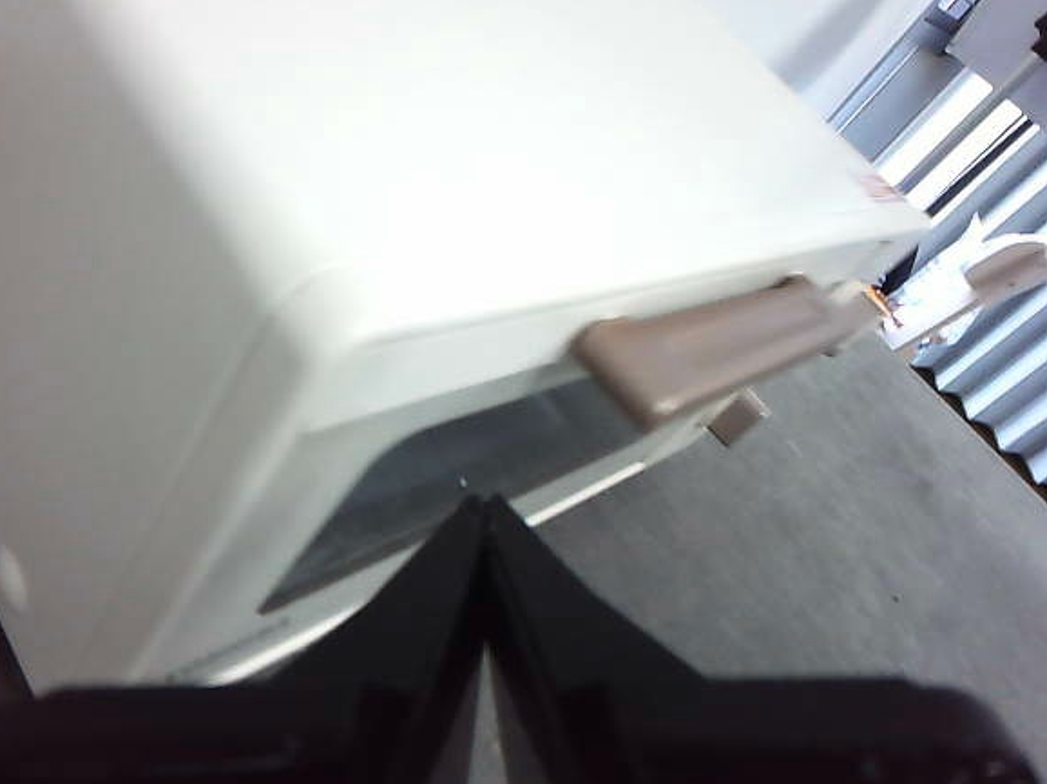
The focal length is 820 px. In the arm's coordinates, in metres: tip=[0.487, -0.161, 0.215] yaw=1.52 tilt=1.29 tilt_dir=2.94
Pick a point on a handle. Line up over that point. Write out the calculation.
Handle: pixel (714, 353)
Going straight down, the gripper lands at: (489, 555)
Offset right in the picture: about 0.069 m
Offset up in the picture: about 0.090 m
Picture right, in the arm's axes = (cos(yaw), sin(yaw)) = (cos(1.52), sin(1.52)) = (0.051, 0.999)
Picture up, in the arm's axes = (-sin(yaw), cos(yaw)) = (-0.999, 0.051)
Move = offset right * picture right + offset up * picture up = 0.069 * (0.051, 0.999) + 0.090 * (-0.999, 0.051) = (-0.086, 0.074) m
Goal = tip + move = (0.487, -0.161) + (-0.086, 0.074) = (0.401, -0.087) m
Distance to move = sqrt((-0.086)^2 + 0.074^2) = 0.113 m
Lined up already (within 0.02 m)? 0.113 >= 0.02, so no
